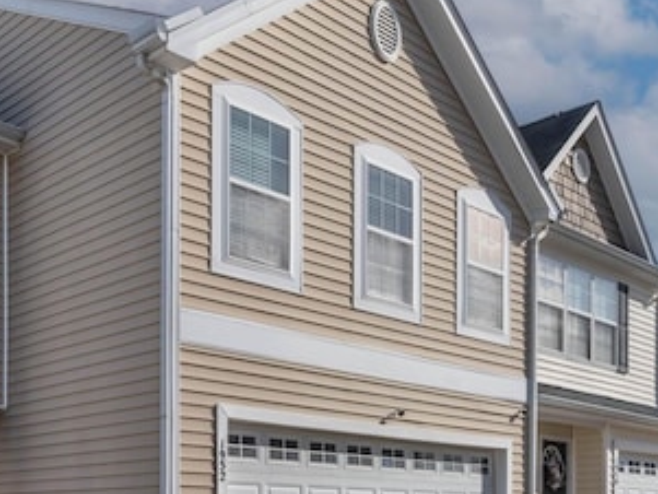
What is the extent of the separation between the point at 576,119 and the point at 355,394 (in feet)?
31.8

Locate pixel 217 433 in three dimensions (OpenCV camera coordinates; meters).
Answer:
(-1.08, 1.82, 11.22)

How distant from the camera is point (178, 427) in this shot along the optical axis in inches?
423

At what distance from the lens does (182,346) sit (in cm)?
1097

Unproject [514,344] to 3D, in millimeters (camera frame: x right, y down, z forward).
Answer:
(2573, 1365, 16618)

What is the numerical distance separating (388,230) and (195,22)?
13.4ft

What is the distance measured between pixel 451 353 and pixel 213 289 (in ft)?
15.5

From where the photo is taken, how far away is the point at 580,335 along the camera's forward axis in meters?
20.3

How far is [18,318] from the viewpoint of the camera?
1275 centimetres

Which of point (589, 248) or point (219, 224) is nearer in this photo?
point (219, 224)

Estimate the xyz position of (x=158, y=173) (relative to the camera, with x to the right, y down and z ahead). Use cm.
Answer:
(-165, -71, 1118)

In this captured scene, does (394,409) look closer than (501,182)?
Yes

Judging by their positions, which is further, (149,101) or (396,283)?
(396,283)

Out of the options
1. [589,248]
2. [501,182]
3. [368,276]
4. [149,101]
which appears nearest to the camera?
[149,101]

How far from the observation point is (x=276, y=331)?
12220 mm

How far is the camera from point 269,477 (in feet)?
39.7

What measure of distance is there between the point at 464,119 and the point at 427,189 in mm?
1524

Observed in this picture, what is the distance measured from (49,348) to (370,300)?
12.5 feet

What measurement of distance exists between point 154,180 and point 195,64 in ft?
4.08

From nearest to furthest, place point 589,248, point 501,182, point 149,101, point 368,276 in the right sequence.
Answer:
point 149,101 → point 368,276 → point 501,182 → point 589,248

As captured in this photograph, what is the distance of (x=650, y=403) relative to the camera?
22737 millimetres

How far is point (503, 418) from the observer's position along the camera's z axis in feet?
52.9

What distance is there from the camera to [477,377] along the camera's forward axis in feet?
51.4
